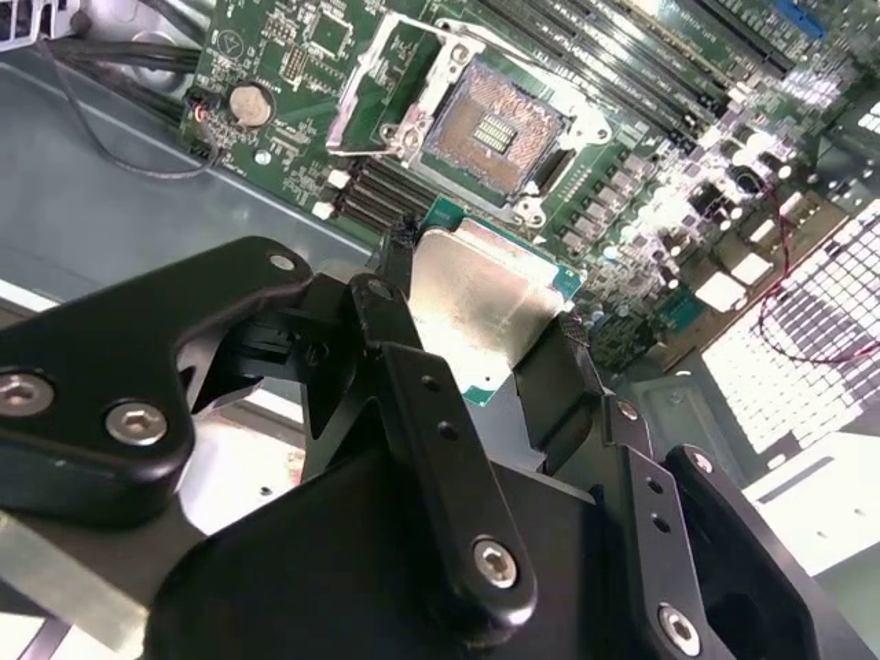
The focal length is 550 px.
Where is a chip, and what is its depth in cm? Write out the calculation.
Location: (497, 134)
Edge pixels: (447, 103), (544, 159)
Size in the image = sqrt((544 - 447)**2 + (159 - 103)**2) = 112 px
Real size ~ 5.7 cm
Depth = focal length * real size / size in the image = 550 * 5.7 / 112 = 28.0 cm
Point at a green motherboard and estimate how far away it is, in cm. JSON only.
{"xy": [612, 131], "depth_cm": 27.7}
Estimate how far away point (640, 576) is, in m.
0.07
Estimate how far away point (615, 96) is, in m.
0.27
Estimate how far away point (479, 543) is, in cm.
6.4
